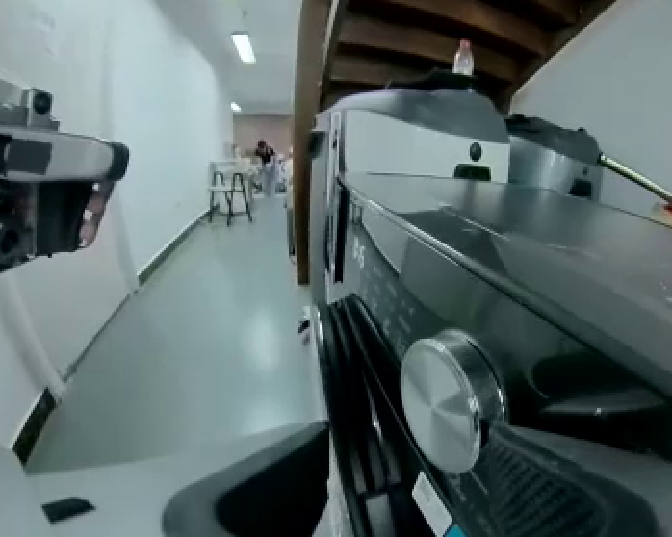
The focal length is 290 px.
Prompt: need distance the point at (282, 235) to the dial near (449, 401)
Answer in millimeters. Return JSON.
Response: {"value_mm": 3066}

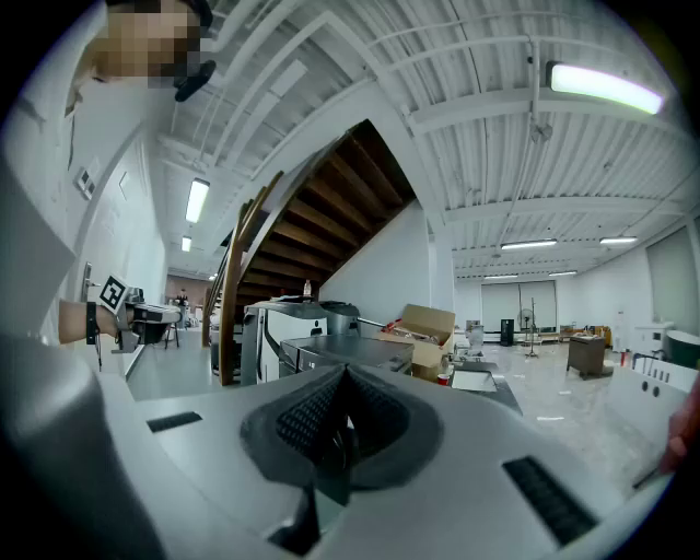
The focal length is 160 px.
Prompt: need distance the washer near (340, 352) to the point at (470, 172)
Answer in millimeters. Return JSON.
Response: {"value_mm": 2202}

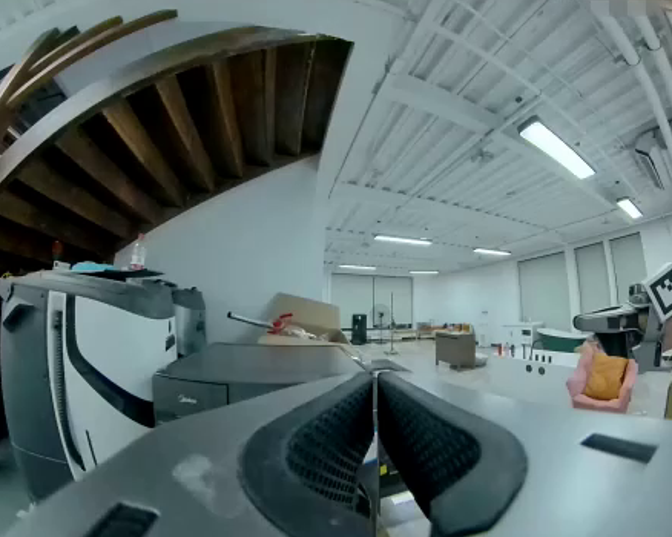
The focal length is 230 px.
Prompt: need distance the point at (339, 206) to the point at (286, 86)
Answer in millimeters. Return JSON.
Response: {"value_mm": 2237}

